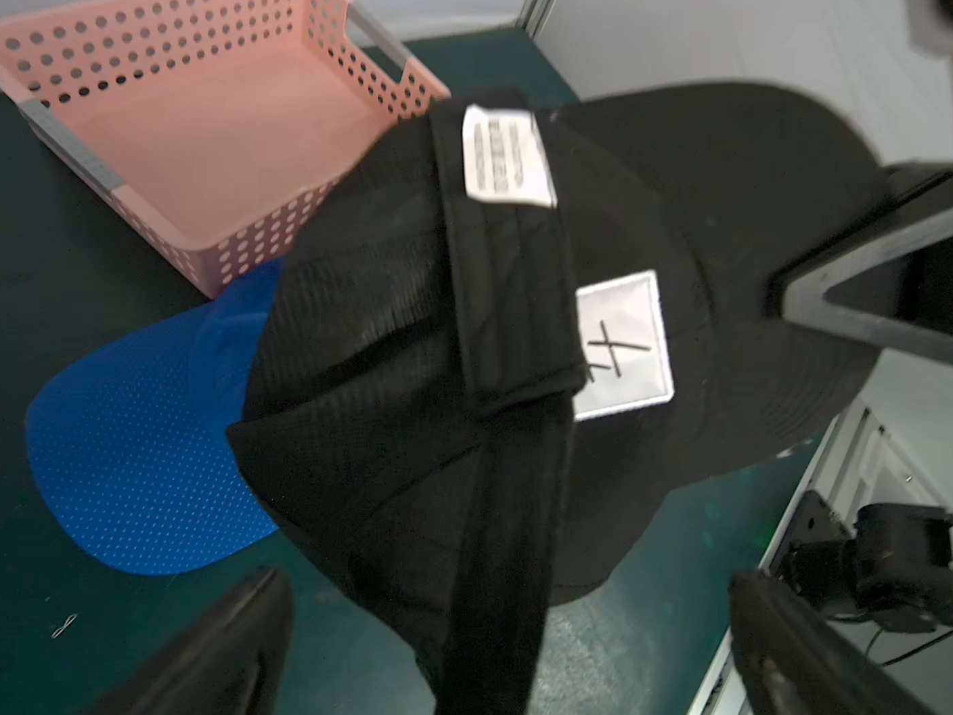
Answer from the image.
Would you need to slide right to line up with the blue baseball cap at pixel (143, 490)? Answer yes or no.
No.
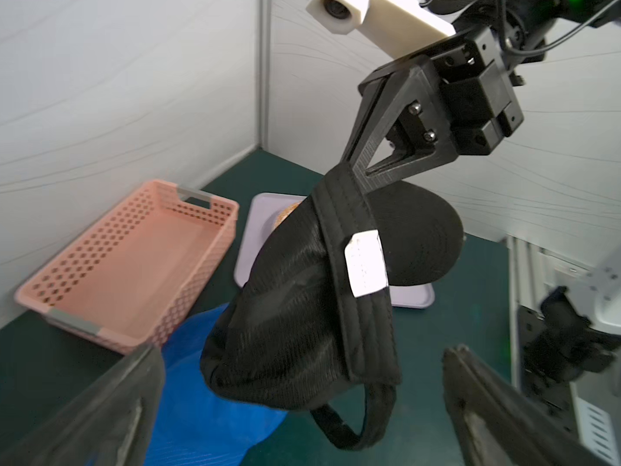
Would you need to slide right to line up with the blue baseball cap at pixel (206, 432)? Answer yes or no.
No.
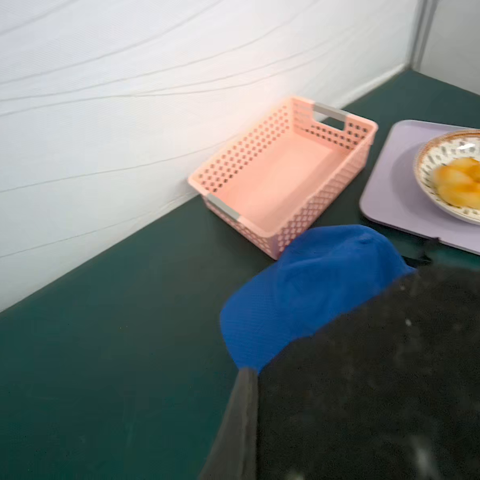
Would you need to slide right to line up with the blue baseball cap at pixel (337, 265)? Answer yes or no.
Yes.
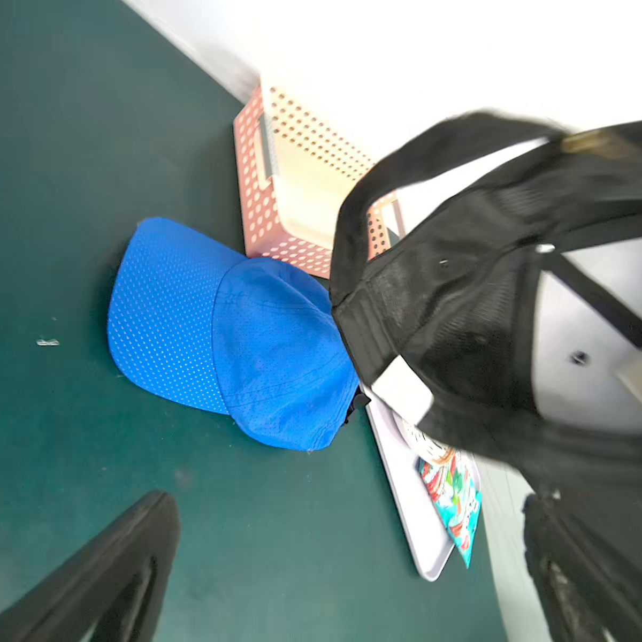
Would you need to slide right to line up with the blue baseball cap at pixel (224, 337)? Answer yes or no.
No.
